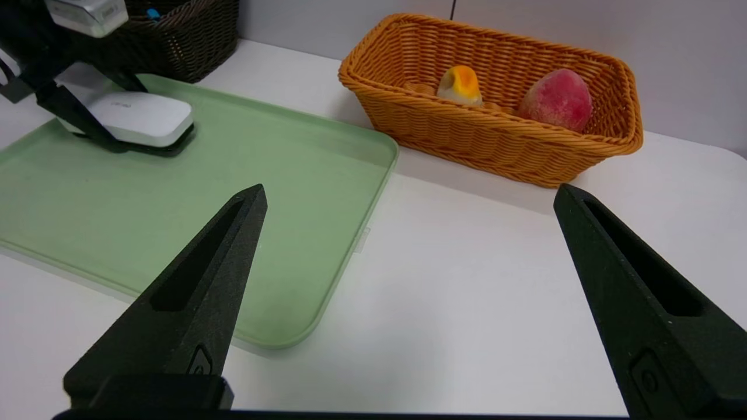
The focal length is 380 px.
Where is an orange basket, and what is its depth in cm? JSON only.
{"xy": [466, 143], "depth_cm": 39.6}
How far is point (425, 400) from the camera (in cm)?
25.9
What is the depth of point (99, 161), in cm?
39.3
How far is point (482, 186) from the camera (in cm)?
40.6
